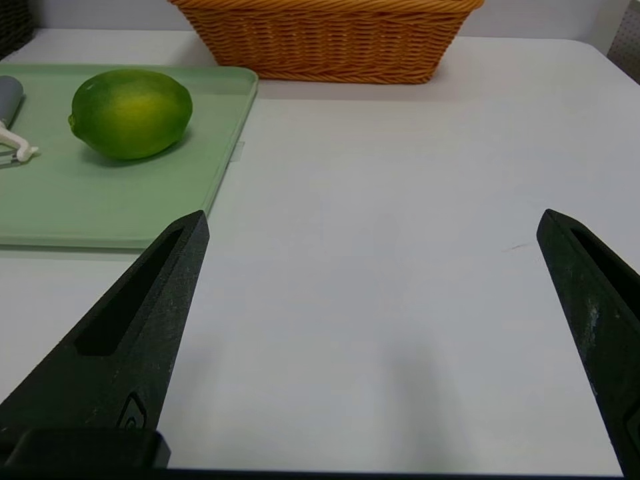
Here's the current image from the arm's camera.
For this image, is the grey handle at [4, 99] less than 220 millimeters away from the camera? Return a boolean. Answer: False
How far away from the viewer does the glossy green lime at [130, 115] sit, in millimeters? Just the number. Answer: 302
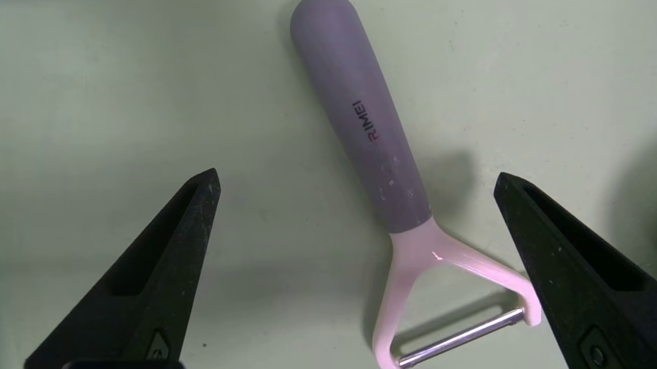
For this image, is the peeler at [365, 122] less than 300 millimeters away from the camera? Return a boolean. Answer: True
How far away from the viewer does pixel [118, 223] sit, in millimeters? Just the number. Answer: 146
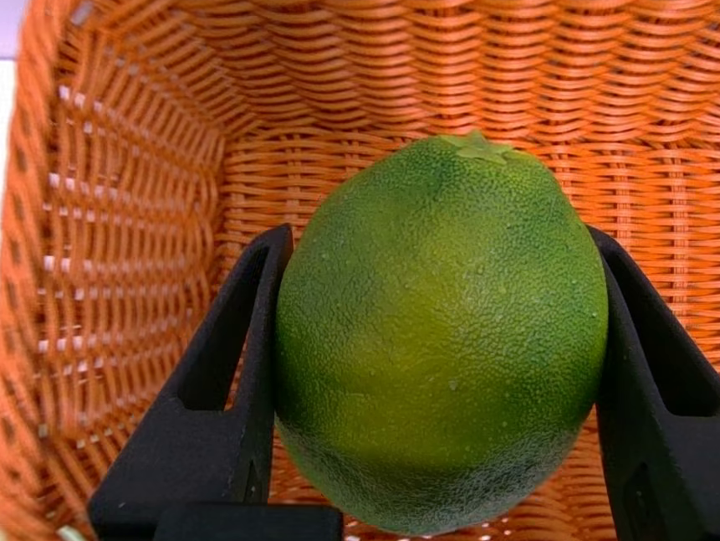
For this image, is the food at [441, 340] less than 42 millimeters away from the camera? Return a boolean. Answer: False
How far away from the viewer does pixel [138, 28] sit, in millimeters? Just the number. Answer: 176
